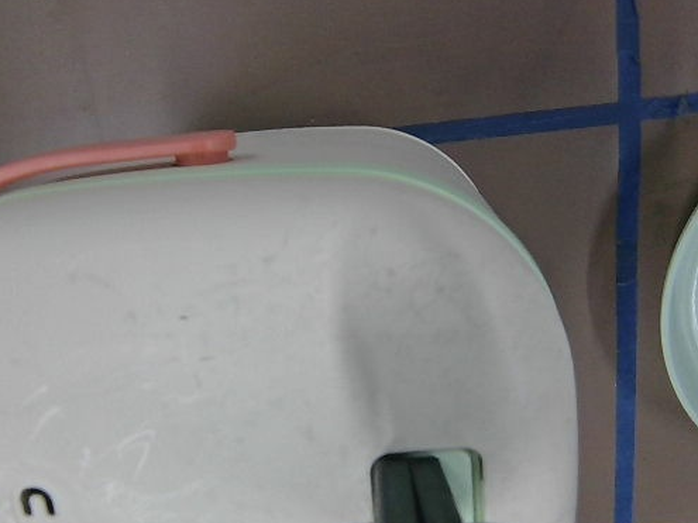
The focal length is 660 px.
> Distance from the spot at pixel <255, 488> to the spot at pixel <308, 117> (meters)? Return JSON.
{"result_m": 0.197}
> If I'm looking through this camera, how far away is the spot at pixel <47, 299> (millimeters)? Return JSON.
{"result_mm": 146}
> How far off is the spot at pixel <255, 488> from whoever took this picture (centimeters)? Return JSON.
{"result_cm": 15.2}
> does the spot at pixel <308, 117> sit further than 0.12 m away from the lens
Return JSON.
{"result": true}
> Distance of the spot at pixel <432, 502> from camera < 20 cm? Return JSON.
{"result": true}
